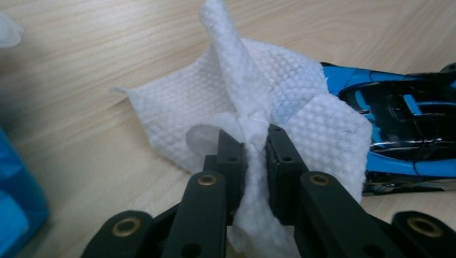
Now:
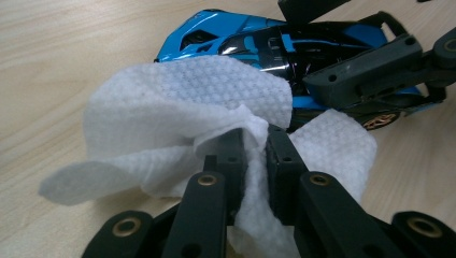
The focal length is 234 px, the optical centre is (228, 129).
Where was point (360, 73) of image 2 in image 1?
moved
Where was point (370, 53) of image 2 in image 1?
moved
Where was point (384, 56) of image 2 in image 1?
moved
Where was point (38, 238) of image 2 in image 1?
out of view
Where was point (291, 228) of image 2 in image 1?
on the gripper
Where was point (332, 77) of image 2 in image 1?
moved
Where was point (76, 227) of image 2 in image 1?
out of view
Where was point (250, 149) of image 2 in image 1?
moved
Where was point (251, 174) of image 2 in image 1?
moved
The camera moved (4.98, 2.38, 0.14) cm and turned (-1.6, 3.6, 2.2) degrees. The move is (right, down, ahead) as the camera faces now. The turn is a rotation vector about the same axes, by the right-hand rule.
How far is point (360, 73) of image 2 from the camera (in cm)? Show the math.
Same point in image 1: it moved, so can't triangulate
Depth by eye ≈ 8.7 cm
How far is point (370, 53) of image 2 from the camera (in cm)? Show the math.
Same point in image 1: it moved, so can't triangulate
Depth by eye ≈ 8.7 cm
